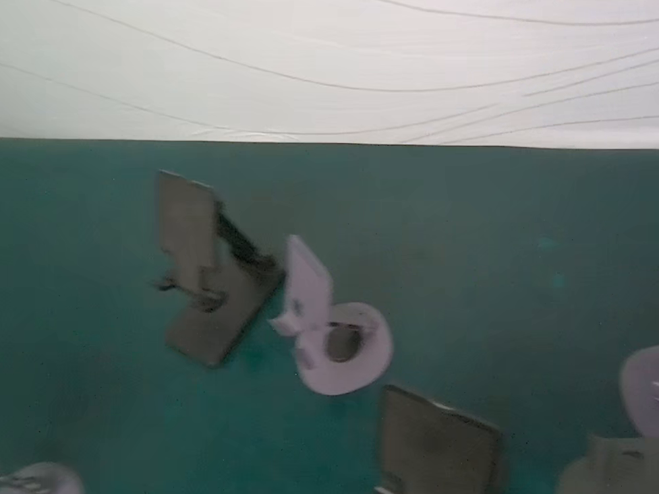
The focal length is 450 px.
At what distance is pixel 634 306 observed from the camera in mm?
348

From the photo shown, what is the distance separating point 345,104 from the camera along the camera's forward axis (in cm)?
56.0

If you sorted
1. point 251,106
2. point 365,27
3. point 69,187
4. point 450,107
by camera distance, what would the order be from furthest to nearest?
point 69,187
point 251,106
point 450,107
point 365,27

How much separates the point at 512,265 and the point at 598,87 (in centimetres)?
20.5

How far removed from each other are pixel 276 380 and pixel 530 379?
0.698 ft

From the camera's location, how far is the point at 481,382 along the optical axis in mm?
344

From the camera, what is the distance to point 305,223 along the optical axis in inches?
20.02

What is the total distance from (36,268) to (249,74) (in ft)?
1.039

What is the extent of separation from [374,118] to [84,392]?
1.326ft

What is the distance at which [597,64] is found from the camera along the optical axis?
0.430 m

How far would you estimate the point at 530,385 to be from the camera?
1.086 ft

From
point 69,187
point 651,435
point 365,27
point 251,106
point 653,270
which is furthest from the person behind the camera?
point 69,187

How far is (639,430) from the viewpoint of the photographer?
0.287m

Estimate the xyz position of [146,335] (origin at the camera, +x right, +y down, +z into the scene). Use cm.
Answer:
(-17.1, 8.2, 46.6)

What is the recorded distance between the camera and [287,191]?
0.550 meters

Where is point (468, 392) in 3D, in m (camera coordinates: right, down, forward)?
(0.113, 0.109, 0.342)

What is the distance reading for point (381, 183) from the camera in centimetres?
51.8

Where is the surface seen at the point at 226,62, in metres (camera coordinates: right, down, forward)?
(-0.112, -0.198, 0.572)

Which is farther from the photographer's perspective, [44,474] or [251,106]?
[251,106]

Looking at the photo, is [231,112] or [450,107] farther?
[231,112]

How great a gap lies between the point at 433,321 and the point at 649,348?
175 millimetres

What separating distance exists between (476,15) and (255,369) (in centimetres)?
37.3
